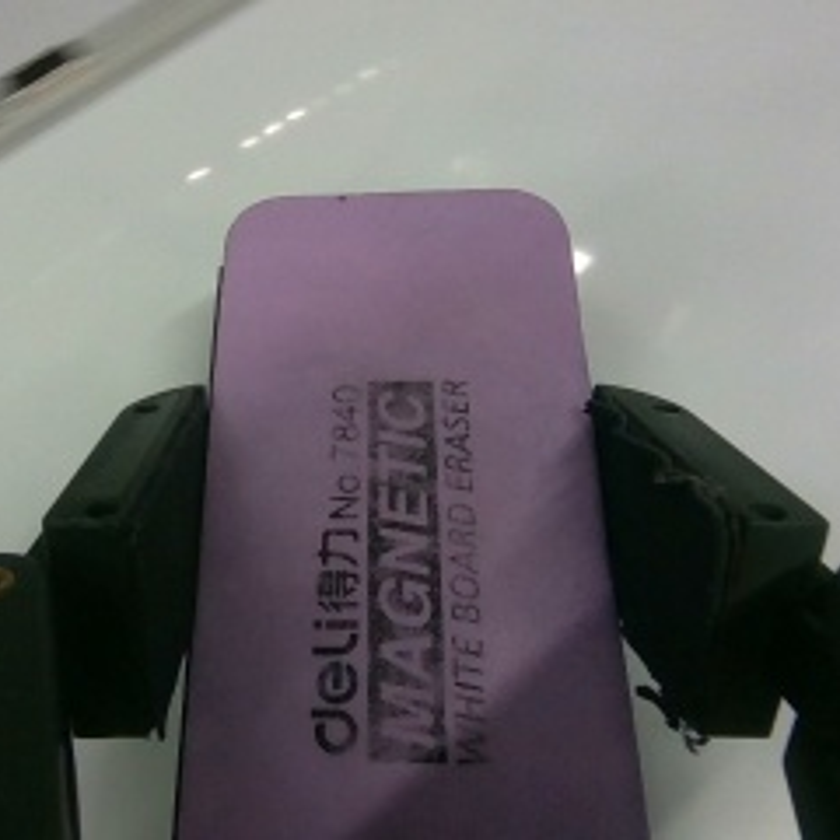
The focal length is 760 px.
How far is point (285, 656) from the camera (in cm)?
7.9
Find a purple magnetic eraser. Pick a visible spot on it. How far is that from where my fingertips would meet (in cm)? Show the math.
Where the fingertips would meet: at (390, 471), depth ≈ 11.4 cm
Purple magnetic eraser: at (411, 691), depth ≈ 7.8 cm
Ahead = object depth - fingertip depth = 7.8 - 11.4 = -3.6 cm
Right of the fingertips ≈ -0.1 cm
Down from the fingertips ≈ 2.0 cm
Distance = √(ahead² + right² + down²) = √((-3.6)² + (-0.1)² + 2.0²) = 4.1 cm
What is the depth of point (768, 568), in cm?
6.6
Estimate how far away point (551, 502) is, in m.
0.086
